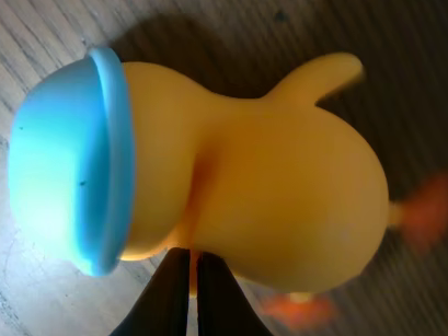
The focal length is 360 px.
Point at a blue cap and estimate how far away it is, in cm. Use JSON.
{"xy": [71, 141], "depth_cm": 7.4}
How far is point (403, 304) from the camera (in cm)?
13.5
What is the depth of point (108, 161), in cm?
7.1
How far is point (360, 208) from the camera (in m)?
0.09
